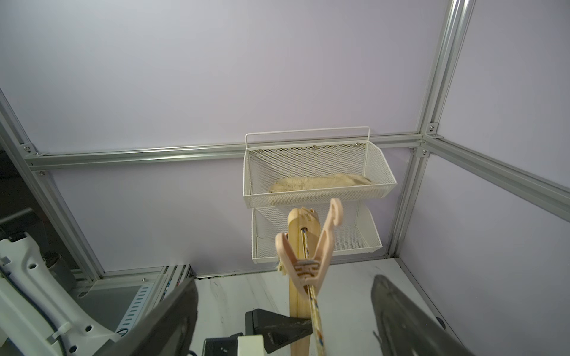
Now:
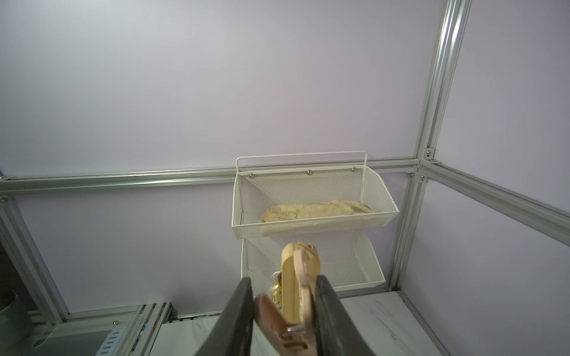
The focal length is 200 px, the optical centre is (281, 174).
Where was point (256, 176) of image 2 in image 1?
[264, 151]
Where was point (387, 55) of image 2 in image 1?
[395, 28]
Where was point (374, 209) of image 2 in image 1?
[374, 181]
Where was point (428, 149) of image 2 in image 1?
[432, 124]
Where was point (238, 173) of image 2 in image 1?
[247, 149]
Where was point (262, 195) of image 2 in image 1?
[270, 169]
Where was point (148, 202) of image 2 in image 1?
[166, 176]
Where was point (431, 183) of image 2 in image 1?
[432, 158]
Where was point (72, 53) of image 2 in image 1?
[88, 35]
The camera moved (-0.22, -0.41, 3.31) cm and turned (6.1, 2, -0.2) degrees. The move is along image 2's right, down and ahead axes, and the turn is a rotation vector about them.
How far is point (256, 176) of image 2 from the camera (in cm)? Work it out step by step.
Match in image 1: (264, 151)
Lens distortion: small
Without the rotation = (264, 151) rotated by (-6.1, -2, 0.2) degrees = (257, 172)
Disparity in y = 172 - 176 = -4 px, too small to triangulate
Depth by eye ≈ 48.2 cm
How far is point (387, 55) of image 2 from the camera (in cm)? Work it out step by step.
Match in image 1: (395, 28)
Lens distortion: small, but non-square pixels can throw off triangulation
Depth by eye ≈ 45.2 cm
